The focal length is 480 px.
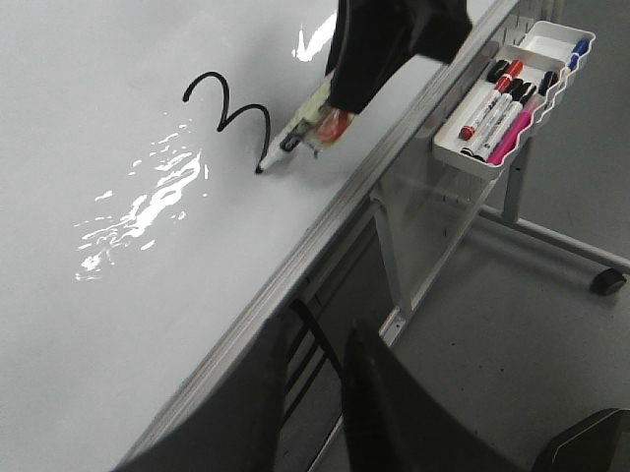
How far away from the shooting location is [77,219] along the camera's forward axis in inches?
11.08

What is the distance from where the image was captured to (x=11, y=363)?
0.861 ft

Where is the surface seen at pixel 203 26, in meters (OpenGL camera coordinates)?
(-0.075, 0.126, -0.324)

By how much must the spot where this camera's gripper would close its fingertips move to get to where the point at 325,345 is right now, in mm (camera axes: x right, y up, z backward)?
(11, -105, -400)

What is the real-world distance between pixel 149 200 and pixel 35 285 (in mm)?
77

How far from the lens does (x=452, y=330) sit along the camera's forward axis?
45.98 inches

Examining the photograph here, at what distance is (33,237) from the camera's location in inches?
10.65

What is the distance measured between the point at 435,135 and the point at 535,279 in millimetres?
789

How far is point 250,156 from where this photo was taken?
0.34 metres

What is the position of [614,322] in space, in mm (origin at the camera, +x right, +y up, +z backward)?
(673, -238, -1103)

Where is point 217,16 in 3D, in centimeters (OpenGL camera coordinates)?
(-6.6, 13.5, -33.0)

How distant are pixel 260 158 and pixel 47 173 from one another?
130mm

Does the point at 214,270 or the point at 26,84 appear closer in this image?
the point at 26,84

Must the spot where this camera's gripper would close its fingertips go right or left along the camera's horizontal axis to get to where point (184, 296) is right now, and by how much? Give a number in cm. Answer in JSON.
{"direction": "left", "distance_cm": 8.3}

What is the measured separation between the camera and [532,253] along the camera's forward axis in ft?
4.07

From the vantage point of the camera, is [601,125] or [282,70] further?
[601,125]

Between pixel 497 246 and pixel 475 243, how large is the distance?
0.175ft

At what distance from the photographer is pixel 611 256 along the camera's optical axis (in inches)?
44.22

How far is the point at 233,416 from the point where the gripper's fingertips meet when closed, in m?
0.04

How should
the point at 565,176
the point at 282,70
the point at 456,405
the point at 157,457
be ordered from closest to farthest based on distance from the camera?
the point at 157,457 < the point at 282,70 < the point at 456,405 < the point at 565,176

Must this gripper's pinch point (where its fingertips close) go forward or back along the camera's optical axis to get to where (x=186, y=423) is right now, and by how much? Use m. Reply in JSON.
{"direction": "back", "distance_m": 0.045}

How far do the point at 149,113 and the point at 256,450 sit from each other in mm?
276

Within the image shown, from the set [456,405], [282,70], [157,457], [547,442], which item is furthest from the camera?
[456,405]

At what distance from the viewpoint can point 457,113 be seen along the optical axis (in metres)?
0.59

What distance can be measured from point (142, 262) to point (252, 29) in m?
0.18

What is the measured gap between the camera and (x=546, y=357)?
42.88 inches

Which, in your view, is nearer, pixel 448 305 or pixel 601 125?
pixel 448 305
